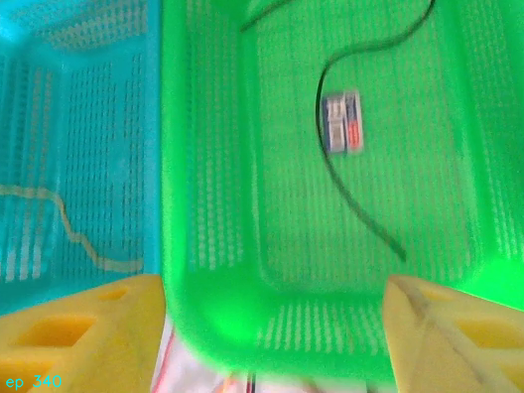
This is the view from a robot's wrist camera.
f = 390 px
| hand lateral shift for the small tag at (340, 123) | 6.1 centimetres right. |
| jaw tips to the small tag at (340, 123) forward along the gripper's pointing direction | 25.9 centimetres. |
